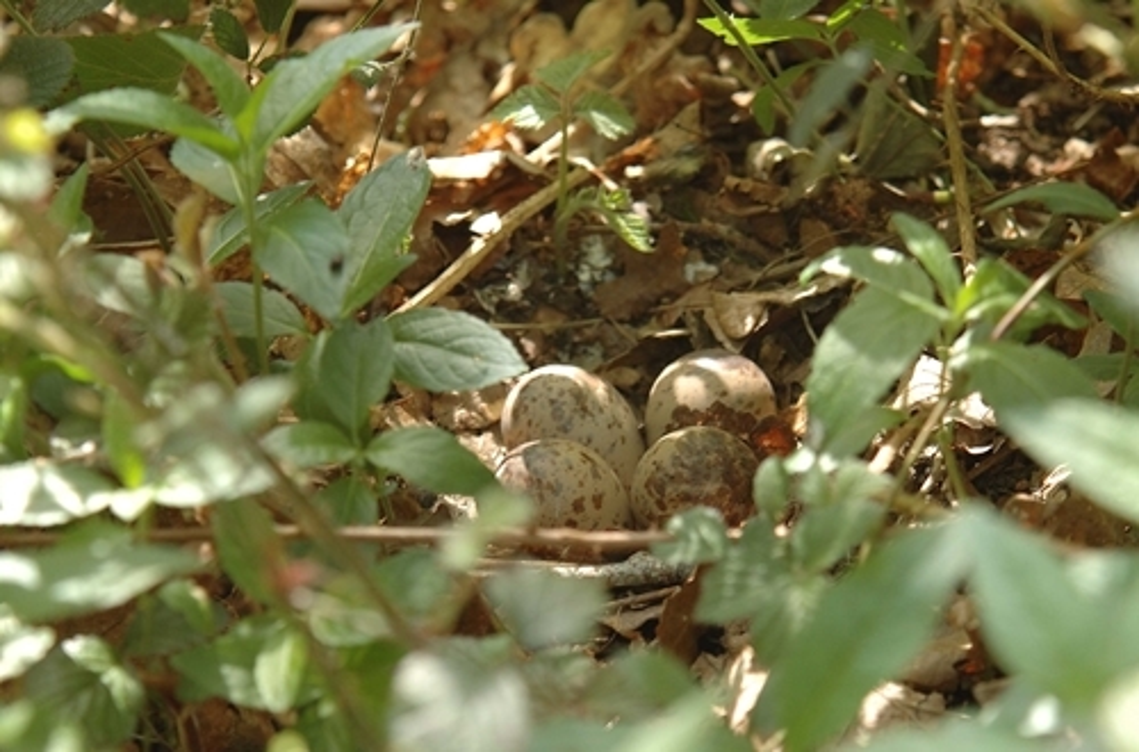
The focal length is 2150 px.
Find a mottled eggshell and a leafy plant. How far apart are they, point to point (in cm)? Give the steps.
Mottled eggshell: pixel (575, 415), depth ≈ 59.9 cm
Leafy plant: pixel (566, 110), depth ≈ 64.7 cm
Offset in the image plane ≈ 9.1 cm
Depth offset = 64.7 - 59.9 = 4.8 cm
Distance = √(offset in the image plane² + depth offset²) = √(9.1² + 4.8²) = 10.3 cm
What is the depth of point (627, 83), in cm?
74.2
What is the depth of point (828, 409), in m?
0.431
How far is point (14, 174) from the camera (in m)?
0.386
